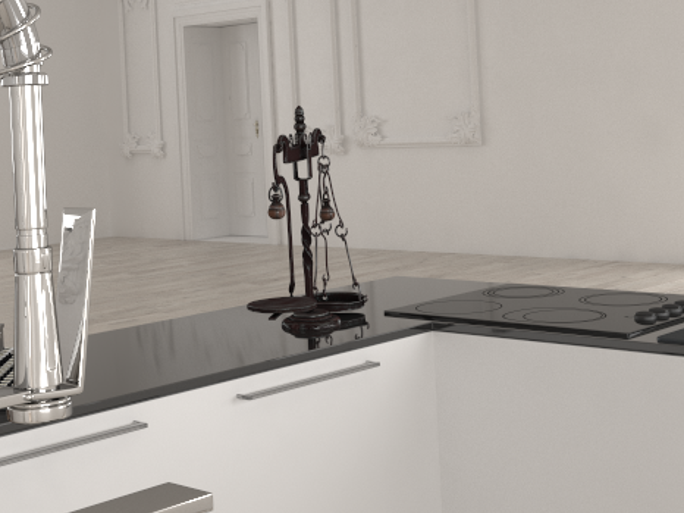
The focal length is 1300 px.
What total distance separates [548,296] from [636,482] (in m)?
0.64

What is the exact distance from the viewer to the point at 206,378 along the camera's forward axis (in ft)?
7.85

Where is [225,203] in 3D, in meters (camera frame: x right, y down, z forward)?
(-1.35, -0.61, 15.00)

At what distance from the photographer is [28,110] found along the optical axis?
0.62 meters

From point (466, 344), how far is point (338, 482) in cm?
41

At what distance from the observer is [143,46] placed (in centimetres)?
1491

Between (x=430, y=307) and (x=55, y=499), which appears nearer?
(x=55, y=499)

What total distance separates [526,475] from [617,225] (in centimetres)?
852

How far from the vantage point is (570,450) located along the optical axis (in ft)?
8.80

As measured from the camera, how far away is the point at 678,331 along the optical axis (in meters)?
2.60

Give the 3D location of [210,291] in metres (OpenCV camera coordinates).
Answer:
(-1.03, 0.27, 10.26)

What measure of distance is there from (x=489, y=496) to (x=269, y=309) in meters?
0.63

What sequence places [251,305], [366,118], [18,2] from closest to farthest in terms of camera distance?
[18,2]
[251,305]
[366,118]

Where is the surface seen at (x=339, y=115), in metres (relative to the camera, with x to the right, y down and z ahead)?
(-0.02, -1.41, 12.93)

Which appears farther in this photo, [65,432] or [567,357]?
[567,357]

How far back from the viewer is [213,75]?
14790 millimetres

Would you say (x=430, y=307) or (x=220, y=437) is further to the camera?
(x=430, y=307)

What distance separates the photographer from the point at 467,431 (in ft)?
9.35

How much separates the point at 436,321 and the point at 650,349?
52cm

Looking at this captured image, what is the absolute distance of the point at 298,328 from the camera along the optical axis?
285cm

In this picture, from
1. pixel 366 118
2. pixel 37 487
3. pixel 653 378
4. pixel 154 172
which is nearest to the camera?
pixel 37 487

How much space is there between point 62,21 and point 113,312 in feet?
21.7

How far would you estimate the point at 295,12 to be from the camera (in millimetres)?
13216
